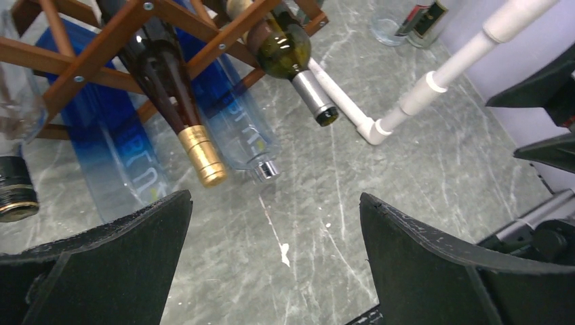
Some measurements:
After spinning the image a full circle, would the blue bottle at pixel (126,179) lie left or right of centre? Left.
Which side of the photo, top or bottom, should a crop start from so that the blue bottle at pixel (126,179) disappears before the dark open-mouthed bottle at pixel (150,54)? Bottom.
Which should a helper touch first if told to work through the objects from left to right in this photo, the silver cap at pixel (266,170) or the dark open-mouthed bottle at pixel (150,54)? The dark open-mouthed bottle.
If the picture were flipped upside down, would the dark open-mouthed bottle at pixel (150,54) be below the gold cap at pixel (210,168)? Yes.
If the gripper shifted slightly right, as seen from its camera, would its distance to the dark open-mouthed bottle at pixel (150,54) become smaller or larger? Larger.
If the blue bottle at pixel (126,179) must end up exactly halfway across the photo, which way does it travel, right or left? Right.
